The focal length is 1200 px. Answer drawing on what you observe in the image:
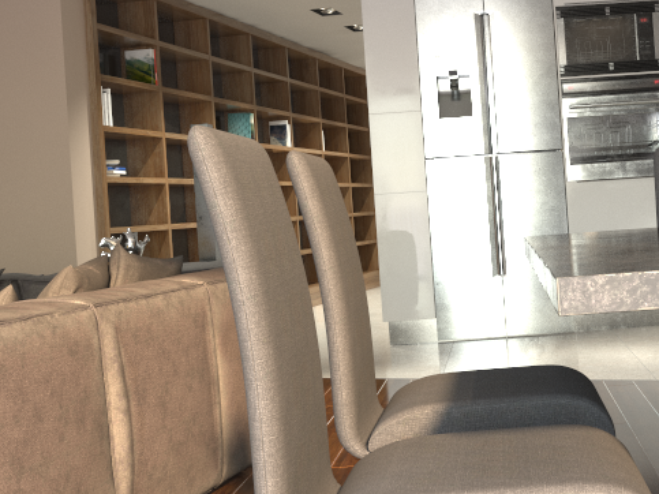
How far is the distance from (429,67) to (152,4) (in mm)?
2166

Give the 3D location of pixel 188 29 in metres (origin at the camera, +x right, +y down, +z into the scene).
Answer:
(-1.07, -1.68, 9.50)

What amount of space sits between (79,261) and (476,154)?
97.6 inches

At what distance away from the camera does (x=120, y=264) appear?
3974 millimetres

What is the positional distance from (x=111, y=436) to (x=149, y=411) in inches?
7.0

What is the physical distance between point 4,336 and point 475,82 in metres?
5.11

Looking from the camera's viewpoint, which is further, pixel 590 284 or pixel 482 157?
pixel 482 157

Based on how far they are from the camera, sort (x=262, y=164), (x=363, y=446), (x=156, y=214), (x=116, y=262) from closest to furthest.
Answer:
(x=262, y=164) → (x=363, y=446) → (x=116, y=262) → (x=156, y=214)

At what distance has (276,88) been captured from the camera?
11253 mm

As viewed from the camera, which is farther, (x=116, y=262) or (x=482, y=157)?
(x=482, y=157)

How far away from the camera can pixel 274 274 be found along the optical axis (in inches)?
63.8

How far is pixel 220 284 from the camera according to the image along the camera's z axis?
3.98 meters

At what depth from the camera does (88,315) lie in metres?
3.18

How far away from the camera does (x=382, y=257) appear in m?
7.64

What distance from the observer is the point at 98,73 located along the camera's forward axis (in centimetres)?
772

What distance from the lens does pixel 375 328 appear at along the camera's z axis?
29.2 ft

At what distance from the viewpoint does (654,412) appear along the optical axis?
14.8 feet

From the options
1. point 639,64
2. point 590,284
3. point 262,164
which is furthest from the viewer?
point 639,64

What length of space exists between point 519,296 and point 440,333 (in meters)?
0.55

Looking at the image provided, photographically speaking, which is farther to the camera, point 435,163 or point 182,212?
point 182,212

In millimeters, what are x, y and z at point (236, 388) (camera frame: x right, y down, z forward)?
(-288, 450, 3976)

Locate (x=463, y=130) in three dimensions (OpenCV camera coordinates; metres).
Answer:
(0.84, -0.74, 7.54)

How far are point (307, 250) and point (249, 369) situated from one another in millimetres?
9973
